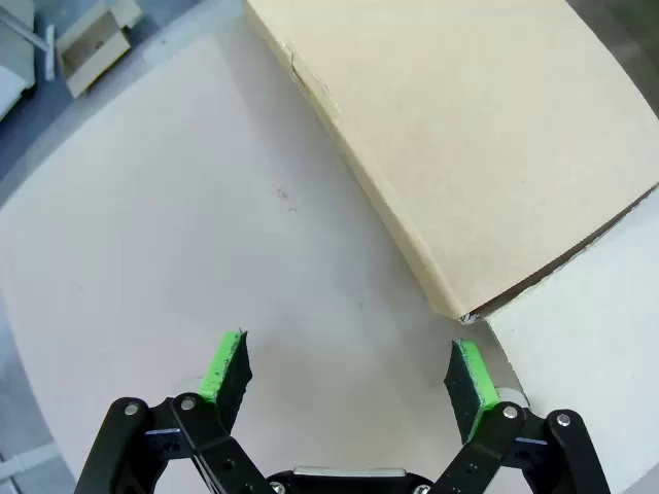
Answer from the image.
[request] In terms of distance to the camera, which is greater: the spot at 584,367 or the spot at 421,337?
a) the spot at 421,337
b) the spot at 584,367
[reply] a) the spot at 421,337
[request] Camera-to-spot at 273,197 range?
a) 25.4 centimetres
b) 17.9 centimetres
[reply] a) 25.4 centimetres
[request] The spot at 212,254 farther than the spot at 444,87 by?
a) 8.5 centimetres
b) 17.0 centimetres
c) 6.1 centimetres
d) 12.0 centimetres
[reply] d) 12.0 centimetres
[request] How far apart are the spot at 337,411 and the spot at 273,197 in real space, point to point?
a) 10.6 centimetres
b) 15.1 centimetres
[reply] b) 15.1 centimetres
[request] Report the point-to-point distance between the spot at 584,367 and the spot at 238,20.
a) 19.1 centimetres
b) 10.6 centimetres
c) 34.6 centimetres
[reply] c) 34.6 centimetres
[request] How far into the scene is the spot at 238,20, counting from the camera?
a) 27.6 centimetres
b) 18.9 centimetres
[reply] a) 27.6 centimetres
[request] Depth of the spot at 337,411 from the viewer?
a) 23.3 centimetres
b) 35.7 centimetres
c) 54.7 centimetres
[reply] a) 23.3 centimetres
